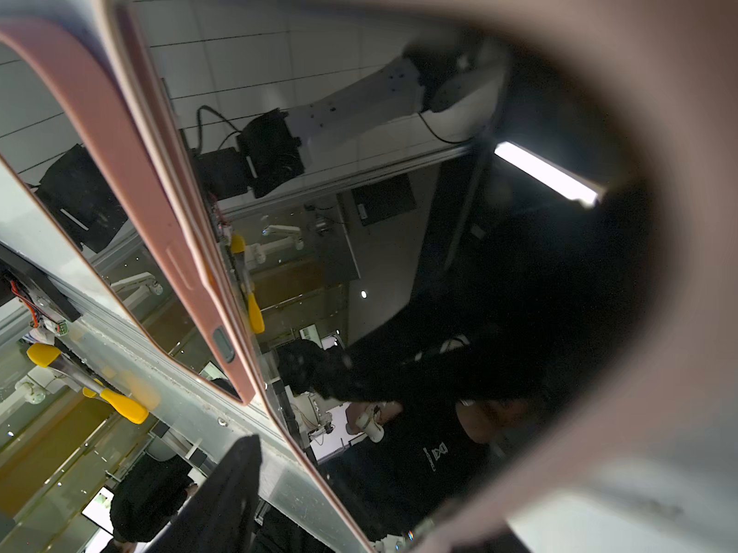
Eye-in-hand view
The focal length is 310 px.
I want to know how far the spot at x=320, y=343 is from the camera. ~10 centimetres.
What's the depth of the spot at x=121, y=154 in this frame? ~7 centimetres.
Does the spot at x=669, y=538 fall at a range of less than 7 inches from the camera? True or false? True.
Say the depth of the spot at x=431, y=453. ~9 centimetres.
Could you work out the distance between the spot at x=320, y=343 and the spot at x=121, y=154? ~7 centimetres.
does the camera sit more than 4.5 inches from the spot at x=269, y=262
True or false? False.
